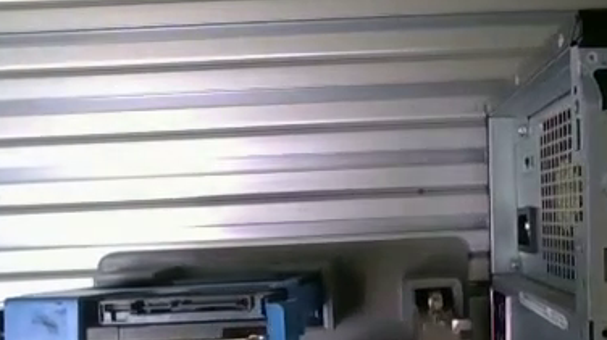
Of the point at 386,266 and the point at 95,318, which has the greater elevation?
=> point at 95,318
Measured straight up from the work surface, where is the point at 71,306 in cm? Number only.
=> 15.5
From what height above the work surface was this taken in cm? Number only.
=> 37.4
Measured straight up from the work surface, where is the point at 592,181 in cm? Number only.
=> 16.7
